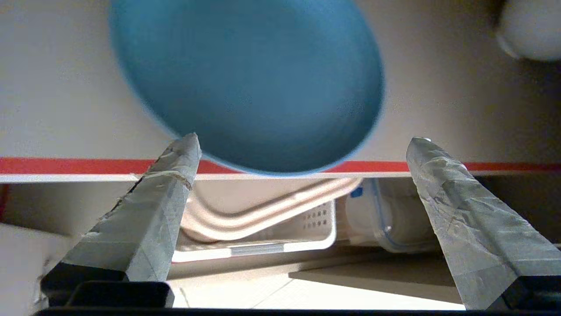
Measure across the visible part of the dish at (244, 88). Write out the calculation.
True span ≈ 18.2 cm
Endpoints: (131, 88), (384, 88)
Apparent span = 384 − 131 = 253 px
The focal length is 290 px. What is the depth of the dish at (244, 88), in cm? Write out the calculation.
Distance from the camera = focal length × true span ÷ apparent span = 290 × 18.2 ÷ 253 = 20.9 cm
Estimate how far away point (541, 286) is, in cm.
6.4
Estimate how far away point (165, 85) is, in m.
0.184
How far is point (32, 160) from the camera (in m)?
0.151
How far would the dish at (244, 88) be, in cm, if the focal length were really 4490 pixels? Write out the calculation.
Distance from the camera = focal length × true span ÷ apparent span = 4490 × 18.2 ÷ 253 = 323.0 cm
